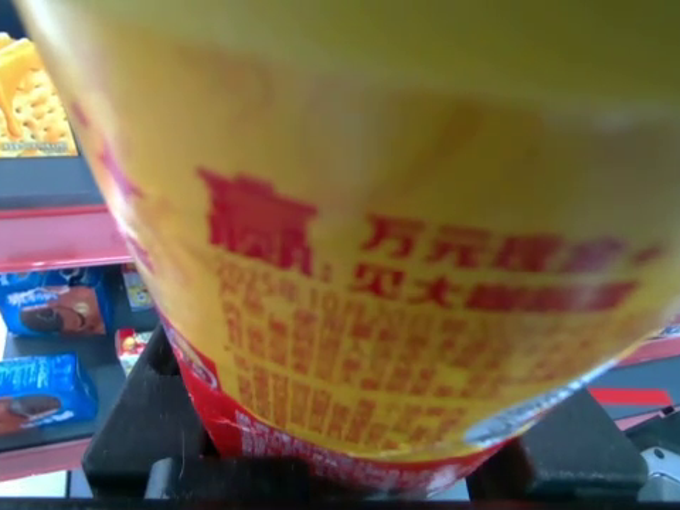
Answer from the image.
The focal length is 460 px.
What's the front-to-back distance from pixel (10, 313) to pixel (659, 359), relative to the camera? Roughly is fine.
approximately 346 mm
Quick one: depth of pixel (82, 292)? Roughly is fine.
approximately 542 mm
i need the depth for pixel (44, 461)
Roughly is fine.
approximately 498 mm
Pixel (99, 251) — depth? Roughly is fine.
approximately 266 mm
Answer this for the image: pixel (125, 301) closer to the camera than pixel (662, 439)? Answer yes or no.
no
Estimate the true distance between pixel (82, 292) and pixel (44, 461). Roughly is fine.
approximately 198 mm
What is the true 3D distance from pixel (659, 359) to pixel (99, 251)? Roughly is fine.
approximately 956 mm
